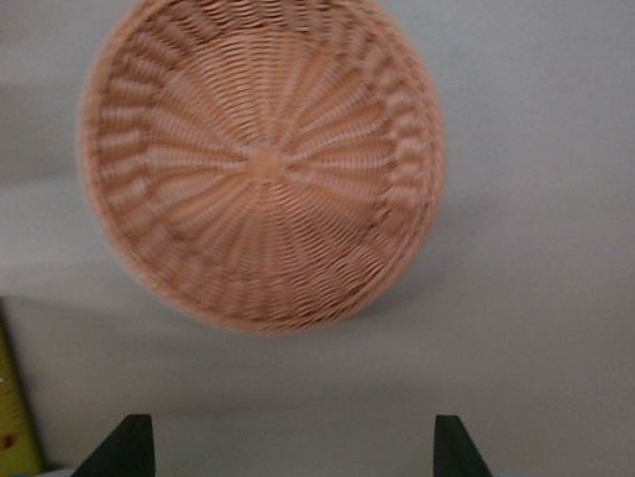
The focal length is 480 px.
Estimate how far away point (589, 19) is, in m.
0.396
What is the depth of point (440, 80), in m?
0.411
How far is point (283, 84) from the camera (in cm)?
40.5
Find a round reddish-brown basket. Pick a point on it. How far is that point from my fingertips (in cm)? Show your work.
Where the fingertips would meet: pixel (297, 423), depth: about 16.3 cm
Round reddish-brown basket: pixel (262, 142), depth: about 41.9 cm
Ahead = object depth - fingertip depth = 41.9 - 16.3 = 25.6 cm
Right of the fingertips: about -5.0 cm
Down from the fingertips: about -16.3 cm
Straight-line distance = sqrt(ahead^2 + right^2 + down^2) = sqrt(25.6^2 + (-5.0)^2 + (-16.3)^2) = 30.8 cm
